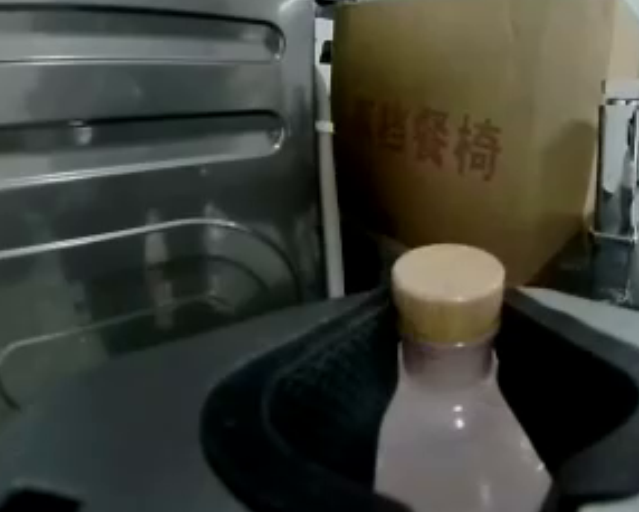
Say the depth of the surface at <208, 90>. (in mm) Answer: 310
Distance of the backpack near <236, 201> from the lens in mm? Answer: can't see any backpack
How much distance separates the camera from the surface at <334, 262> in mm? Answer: 469
